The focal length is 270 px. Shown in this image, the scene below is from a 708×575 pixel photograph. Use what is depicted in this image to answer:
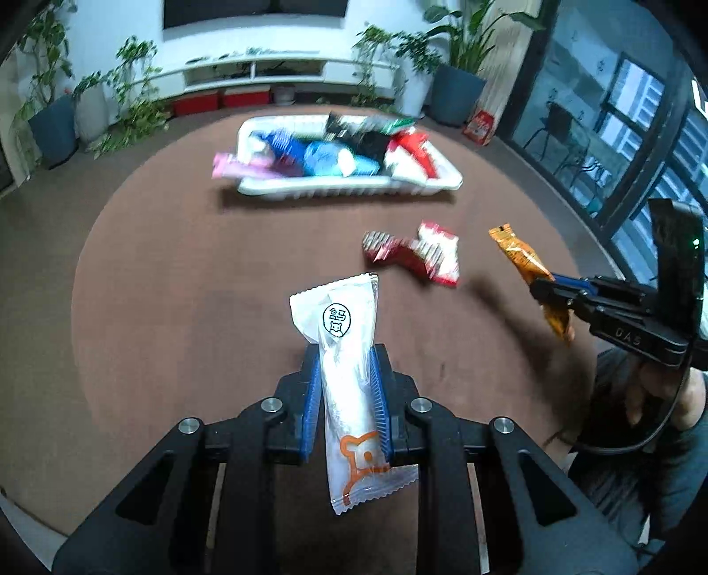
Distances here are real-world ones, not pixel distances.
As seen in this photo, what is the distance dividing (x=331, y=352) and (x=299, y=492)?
100 millimetres

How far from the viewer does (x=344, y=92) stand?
187.1 cm

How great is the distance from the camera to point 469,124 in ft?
6.669

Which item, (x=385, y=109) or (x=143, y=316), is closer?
(x=143, y=316)

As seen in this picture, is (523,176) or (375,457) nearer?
(375,457)

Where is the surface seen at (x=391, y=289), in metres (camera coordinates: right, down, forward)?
(0.039, -0.001, 0.232)

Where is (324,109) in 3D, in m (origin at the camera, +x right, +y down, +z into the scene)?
(-0.044, -0.378, 0.480)

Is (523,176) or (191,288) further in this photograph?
(523,176)

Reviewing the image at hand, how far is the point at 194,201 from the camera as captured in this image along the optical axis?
26.6cm

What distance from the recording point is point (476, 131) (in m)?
2.028

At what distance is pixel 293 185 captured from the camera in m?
0.261

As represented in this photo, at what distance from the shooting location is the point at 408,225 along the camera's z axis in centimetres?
28.7

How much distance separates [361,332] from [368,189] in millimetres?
221

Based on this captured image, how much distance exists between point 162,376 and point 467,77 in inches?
106.96

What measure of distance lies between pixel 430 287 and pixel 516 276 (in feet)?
0.403

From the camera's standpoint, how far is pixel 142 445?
127mm

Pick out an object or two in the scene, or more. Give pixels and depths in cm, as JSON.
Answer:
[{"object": "white snack packet", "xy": [349, 389], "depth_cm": 11.1}, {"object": "round brown worktop", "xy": [176, 319], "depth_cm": 18.8}]

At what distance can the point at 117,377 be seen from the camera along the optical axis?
0.489 feet
